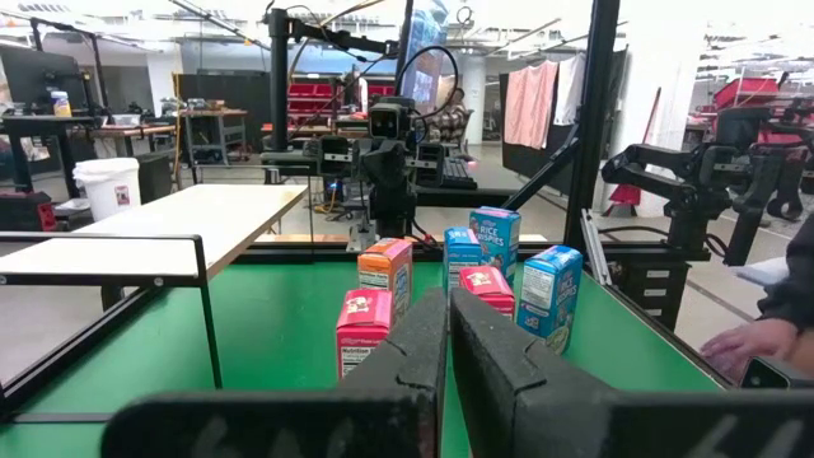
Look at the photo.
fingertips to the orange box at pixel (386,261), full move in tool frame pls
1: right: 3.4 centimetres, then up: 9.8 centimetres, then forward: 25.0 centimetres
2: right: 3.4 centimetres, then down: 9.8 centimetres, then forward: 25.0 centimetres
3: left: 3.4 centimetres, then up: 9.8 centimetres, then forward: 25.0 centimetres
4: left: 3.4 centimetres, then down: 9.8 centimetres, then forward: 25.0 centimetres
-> 4
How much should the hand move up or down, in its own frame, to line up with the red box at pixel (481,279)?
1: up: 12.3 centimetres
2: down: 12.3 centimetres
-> 2
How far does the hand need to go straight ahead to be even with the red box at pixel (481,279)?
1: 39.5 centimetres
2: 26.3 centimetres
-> 2
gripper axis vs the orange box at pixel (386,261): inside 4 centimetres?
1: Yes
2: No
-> 2
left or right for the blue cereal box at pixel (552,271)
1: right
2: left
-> 1
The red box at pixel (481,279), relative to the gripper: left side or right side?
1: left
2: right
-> 2
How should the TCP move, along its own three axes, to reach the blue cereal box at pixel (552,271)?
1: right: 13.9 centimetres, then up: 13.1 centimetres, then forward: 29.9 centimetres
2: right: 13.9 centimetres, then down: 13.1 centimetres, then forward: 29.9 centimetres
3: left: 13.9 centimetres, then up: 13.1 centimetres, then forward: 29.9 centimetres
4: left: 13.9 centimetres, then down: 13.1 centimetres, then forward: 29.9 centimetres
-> 2
